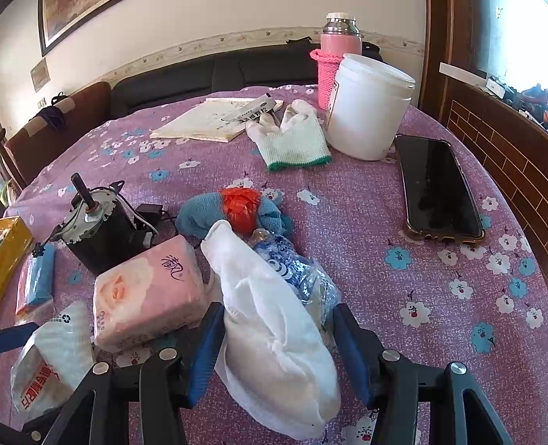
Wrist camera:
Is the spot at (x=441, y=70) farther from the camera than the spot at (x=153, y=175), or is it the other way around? the spot at (x=441, y=70)
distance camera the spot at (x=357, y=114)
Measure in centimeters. about 21.5 cm
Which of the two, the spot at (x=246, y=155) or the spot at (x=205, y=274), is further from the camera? the spot at (x=246, y=155)
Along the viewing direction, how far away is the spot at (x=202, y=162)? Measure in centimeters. about 27.5 cm
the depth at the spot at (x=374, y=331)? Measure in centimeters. about 12.0 cm
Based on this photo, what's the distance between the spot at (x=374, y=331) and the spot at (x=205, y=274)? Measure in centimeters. about 11.4 cm
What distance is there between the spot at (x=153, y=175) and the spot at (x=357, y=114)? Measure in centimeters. about 24.2 cm
